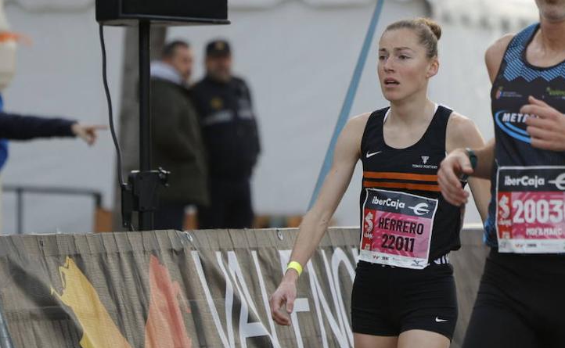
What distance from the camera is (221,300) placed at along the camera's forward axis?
1303cm

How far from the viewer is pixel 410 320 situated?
1148cm

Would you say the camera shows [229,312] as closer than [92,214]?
Yes

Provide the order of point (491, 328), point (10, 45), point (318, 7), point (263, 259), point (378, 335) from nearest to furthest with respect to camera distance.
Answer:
point (491, 328)
point (378, 335)
point (263, 259)
point (10, 45)
point (318, 7)

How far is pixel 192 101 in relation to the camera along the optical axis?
2496 centimetres

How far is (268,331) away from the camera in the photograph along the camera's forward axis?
13.4 m

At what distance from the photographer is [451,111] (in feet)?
40.0

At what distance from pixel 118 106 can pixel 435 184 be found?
2288cm

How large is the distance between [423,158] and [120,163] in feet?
6.83

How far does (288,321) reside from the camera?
11349 millimetres

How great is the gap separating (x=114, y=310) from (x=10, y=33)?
1275 centimetres

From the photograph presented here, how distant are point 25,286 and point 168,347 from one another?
1.08m

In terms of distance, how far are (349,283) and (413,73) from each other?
105 inches

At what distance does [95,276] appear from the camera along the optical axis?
39.0ft

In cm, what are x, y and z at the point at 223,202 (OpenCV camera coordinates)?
(-50, 25, 2548)

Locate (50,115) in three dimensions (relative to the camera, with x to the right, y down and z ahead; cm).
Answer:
(-264, -67, 3424)

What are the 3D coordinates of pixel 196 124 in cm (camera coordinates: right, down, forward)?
(-69, -39, 2396)

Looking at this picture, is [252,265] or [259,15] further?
[259,15]

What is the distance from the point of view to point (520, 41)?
391 inches

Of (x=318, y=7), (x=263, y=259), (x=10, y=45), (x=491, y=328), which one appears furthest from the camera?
(x=318, y=7)

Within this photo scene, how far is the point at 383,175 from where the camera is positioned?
38.7ft

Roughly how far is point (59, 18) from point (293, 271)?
21389 millimetres

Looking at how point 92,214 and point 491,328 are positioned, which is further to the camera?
point 92,214
